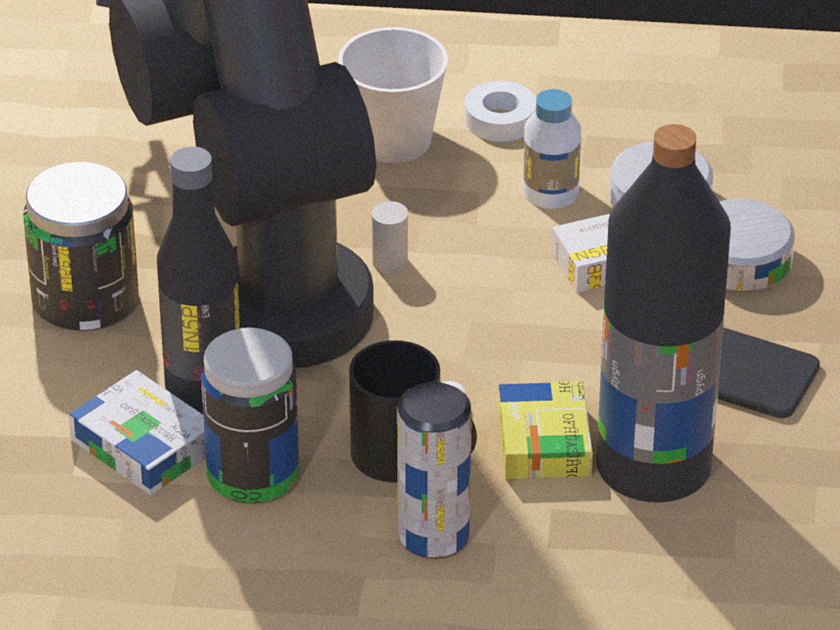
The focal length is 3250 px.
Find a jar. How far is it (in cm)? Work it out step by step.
Pixel: (250, 415)
Edge pixels: (246, 328), (254, 502)
Apparent size = √((254 - 246)² + (502 - 328)²) = 174 px
Physical size ≈ 13.3 cm
Depth = focal length × physical size / apparent size = 3250 × 13.3 / 174 = 248.4 cm
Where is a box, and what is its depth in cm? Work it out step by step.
Pixel: (141, 432)
Edge pixels: (94, 397), (192, 466)
Apparent size = √((192 - 94)² + (466 - 397)²) = 120 px
Physical size ≈ 9.5 cm
Depth = focal length × physical size / apparent size = 3250 × 9.5 / 120 = 257.3 cm
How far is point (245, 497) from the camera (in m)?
2.429
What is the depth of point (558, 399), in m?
2.492
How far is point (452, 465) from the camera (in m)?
2.335
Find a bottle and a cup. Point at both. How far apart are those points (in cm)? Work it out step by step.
Bottle: pixel (194, 277), depth ≈ 242.1 cm
Cup: pixel (397, 87), depth ≈ 278.9 cm
Offset across the image ≈ 22.4 cm
Depth offset = 278.9 - 242.1 = 36.8 cm
Distance = √(offset across the image² + depth offset²) = √(22.4² + 36.8²) = 43.1 cm
